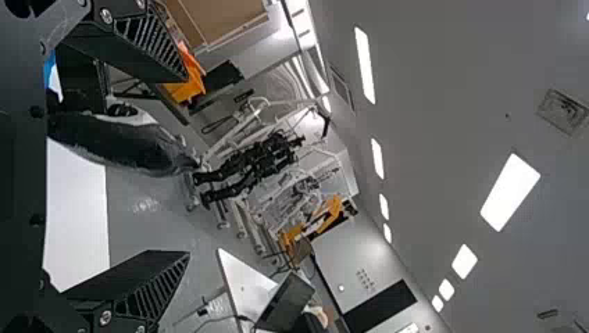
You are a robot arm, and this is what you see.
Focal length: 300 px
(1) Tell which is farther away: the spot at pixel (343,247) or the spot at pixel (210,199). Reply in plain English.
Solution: Between the spot at pixel (210,199) and the spot at pixel (343,247), the one that lies farther from the camera is the spot at pixel (343,247).
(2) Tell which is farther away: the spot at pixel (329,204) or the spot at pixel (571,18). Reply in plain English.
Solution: Between the spot at pixel (571,18) and the spot at pixel (329,204), the one that lies farther from the camera is the spot at pixel (329,204).
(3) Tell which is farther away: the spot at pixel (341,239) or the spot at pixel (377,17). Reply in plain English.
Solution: Between the spot at pixel (377,17) and the spot at pixel (341,239), the one that lies farther from the camera is the spot at pixel (341,239).
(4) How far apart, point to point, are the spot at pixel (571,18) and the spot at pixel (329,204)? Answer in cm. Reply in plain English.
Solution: Going straight from the spot at pixel (571,18) to the spot at pixel (329,204) covers 517 cm.
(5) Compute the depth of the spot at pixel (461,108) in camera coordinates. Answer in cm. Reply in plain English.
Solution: The spot at pixel (461,108) sits 285 cm from the camera.
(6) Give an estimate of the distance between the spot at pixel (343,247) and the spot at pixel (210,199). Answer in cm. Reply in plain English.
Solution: The distance from the spot at pixel (343,247) to the spot at pixel (210,199) is 509 cm.
